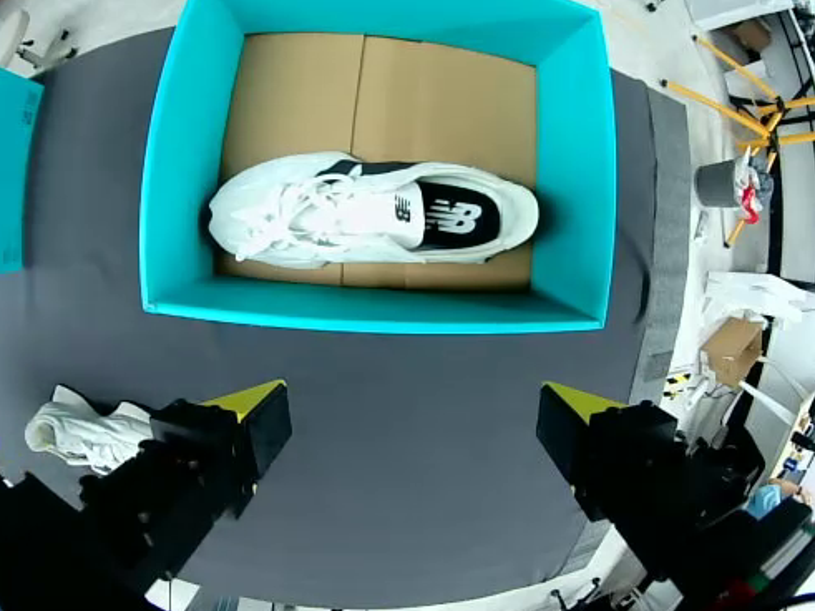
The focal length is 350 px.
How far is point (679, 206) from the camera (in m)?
0.43
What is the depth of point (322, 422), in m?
0.37
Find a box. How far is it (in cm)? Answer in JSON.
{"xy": [402, 0], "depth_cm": 26.3}
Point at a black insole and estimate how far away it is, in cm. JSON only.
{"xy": [462, 218], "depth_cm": 31.8}
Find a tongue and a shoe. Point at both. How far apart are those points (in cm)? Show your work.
Tongue: pixel (369, 213), depth ≈ 26.5 cm
Shoe: pixel (307, 210), depth ≈ 26.5 cm
Difference across the image ≈ 5.0 cm
Depth difference = 26.5 - 26.5 = 0.0 cm
Straight-line distance = √(difference across the image² + depth difference²) = √(5.0² + 0.0²) = 5.0 cm
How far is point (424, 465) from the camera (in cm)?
39.8
